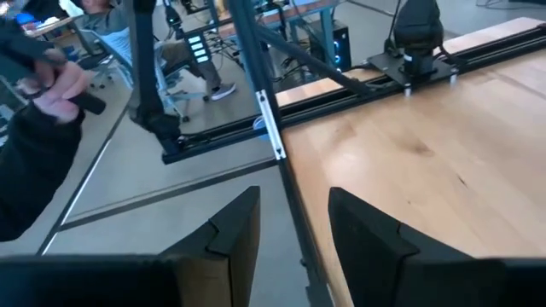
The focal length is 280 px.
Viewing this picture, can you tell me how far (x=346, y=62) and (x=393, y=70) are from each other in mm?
1740

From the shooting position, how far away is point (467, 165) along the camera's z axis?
1.420 ft

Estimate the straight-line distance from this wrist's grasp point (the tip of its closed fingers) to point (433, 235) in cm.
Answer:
33.6

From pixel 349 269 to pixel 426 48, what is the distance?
651 mm

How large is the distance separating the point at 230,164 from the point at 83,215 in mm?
1141

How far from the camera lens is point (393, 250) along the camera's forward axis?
0.204 feet

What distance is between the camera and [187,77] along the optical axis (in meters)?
2.910

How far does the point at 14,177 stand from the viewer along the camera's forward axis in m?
0.420

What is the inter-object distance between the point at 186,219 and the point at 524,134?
1630mm

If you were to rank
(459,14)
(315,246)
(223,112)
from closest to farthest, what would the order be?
(315,246) → (223,112) → (459,14)

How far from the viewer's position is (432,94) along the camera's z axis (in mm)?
606

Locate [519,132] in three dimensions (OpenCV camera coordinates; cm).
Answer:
(41.3, -3.2, 45.6)

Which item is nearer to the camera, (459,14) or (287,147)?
(287,147)

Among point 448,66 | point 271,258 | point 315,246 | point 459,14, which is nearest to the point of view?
point 315,246

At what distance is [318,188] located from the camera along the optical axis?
18.87 inches

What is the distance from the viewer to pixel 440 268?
49mm

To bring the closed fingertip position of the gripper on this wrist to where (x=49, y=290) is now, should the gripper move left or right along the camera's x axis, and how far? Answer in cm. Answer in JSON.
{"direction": "left", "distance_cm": 3.9}

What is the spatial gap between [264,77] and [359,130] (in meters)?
0.225

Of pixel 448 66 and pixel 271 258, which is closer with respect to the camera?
pixel 448 66

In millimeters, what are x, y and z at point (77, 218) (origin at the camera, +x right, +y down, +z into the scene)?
(-1406, 483, 1989)

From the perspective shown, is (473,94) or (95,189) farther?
(95,189)

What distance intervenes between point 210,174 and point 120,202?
68.8 cm

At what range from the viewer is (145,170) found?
2.266 metres

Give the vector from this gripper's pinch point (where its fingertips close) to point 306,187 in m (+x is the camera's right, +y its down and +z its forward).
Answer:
(0.052, 0.044, 0.382)

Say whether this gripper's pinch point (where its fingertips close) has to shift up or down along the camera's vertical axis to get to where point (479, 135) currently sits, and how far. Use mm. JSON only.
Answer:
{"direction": "up", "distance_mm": 48}

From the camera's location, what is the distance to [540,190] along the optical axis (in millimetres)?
371

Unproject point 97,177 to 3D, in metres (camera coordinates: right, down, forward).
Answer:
(-1.492, 0.221, 2.364)
